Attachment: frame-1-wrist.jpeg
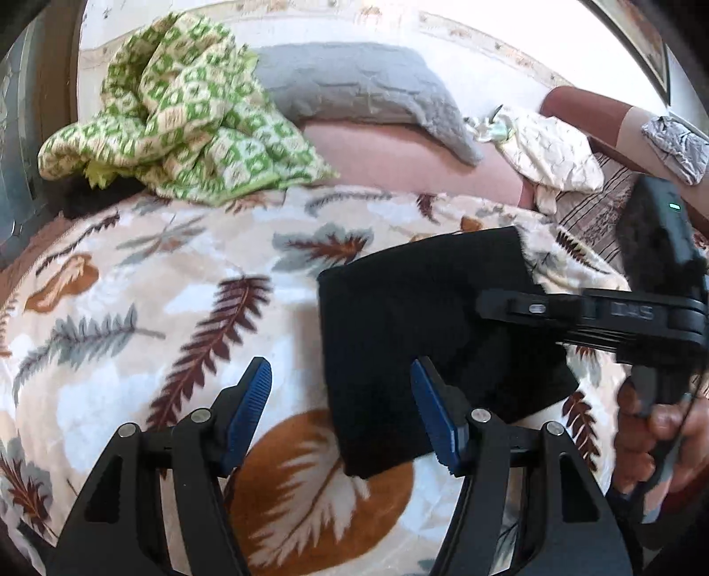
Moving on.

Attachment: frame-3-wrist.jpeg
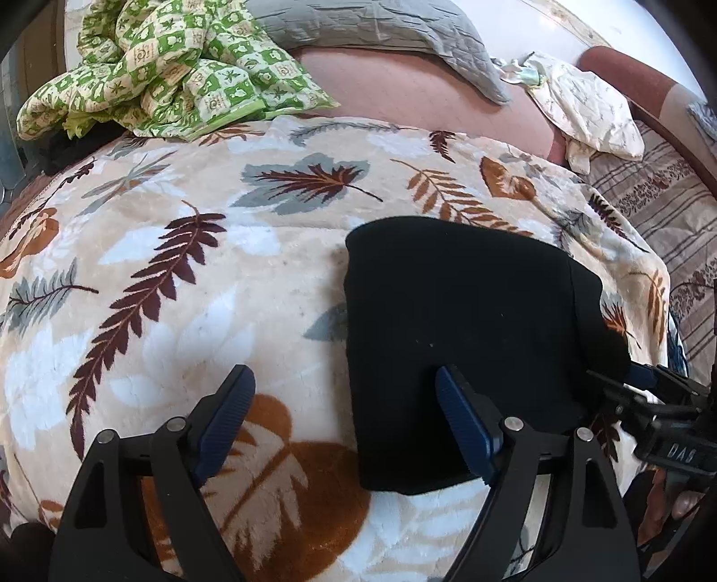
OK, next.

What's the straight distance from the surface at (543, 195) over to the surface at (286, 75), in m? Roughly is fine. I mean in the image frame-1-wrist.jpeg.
~0.78 metres
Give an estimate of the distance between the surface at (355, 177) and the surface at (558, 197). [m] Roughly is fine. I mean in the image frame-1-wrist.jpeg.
Straight line: 0.62 metres.
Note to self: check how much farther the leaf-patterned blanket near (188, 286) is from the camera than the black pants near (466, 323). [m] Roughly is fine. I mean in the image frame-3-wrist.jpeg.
0.04 metres.
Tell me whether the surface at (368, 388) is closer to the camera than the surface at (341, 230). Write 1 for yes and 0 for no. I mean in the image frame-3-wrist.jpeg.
1
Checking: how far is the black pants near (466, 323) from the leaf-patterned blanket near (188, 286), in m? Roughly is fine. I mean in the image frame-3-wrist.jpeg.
Roughly 0.19 metres in a straight line.
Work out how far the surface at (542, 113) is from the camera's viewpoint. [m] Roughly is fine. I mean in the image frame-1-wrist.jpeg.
It's roughly 0.70 metres from the lens.
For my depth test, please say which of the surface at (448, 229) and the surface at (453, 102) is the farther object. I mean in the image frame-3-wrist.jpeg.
That would be the surface at (453, 102).
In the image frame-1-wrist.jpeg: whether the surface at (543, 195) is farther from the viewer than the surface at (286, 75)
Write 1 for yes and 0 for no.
1
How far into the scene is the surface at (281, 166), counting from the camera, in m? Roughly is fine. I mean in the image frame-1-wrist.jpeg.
Somewhere near 0.49 metres.
